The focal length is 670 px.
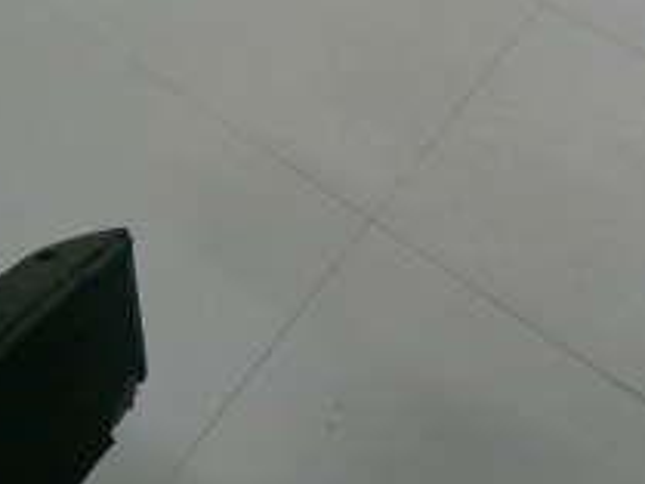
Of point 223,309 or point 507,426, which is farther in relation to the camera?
point 223,309

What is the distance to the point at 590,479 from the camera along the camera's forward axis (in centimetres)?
15.9

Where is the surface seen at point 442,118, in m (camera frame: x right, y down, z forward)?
(0.037, -0.037, 0.199)

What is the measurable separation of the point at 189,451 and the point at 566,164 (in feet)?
0.42

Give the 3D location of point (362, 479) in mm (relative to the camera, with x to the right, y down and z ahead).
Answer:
(10, 59, 168)

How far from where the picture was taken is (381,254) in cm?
18.7

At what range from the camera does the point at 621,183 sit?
18.3 cm

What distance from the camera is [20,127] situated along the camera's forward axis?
0.719 ft

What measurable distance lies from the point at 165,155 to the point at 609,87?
0.447 ft

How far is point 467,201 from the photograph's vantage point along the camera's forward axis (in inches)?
7.42

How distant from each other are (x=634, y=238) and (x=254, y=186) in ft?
0.36

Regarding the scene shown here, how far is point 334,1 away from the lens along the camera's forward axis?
0.721ft

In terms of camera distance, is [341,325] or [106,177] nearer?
[341,325]

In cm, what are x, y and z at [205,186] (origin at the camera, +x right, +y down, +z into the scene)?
(-3.4, -1.7, 20.3)

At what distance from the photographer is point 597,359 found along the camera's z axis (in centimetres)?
16.8

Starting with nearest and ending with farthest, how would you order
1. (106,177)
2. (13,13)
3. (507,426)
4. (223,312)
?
1. (507,426)
2. (223,312)
3. (106,177)
4. (13,13)

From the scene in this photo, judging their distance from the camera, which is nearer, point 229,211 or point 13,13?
point 229,211

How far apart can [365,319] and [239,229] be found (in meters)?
0.04

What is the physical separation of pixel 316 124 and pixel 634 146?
9.5 centimetres

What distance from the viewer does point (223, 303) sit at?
0.621 ft

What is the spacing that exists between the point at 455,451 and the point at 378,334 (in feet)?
0.12

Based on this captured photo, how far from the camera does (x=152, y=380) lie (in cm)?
18.5

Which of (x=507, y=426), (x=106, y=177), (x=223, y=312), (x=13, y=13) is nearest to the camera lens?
(x=507, y=426)
